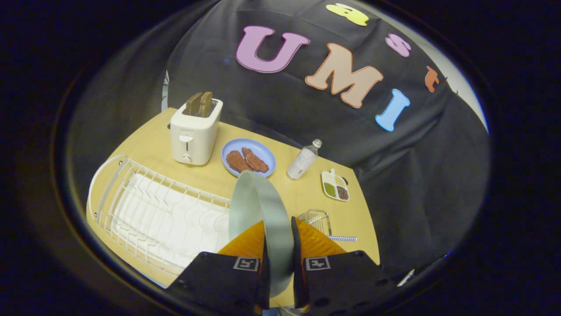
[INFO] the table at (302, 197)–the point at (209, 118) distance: 16.5 in
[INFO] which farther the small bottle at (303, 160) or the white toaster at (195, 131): the small bottle
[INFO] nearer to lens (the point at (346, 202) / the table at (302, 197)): the table at (302, 197)
